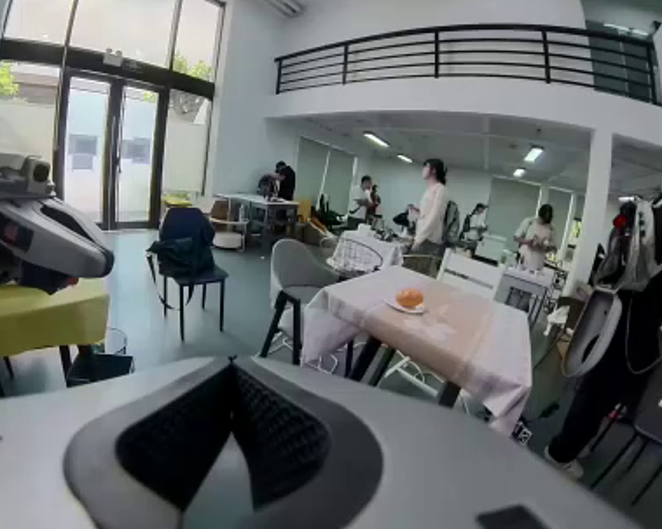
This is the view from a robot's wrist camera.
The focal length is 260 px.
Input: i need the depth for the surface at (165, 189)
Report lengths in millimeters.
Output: 3783 mm from the camera.
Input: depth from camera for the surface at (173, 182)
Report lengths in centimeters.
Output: Maybe 388.6 cm.
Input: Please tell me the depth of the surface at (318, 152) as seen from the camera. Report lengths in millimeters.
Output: Estimated at 6821 mm.
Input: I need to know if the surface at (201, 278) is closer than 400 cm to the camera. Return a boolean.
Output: True
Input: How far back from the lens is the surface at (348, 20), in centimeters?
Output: Its depth is about 373.5 cm.
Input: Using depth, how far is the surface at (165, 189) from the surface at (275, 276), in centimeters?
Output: The distance is about 378.5 cm.
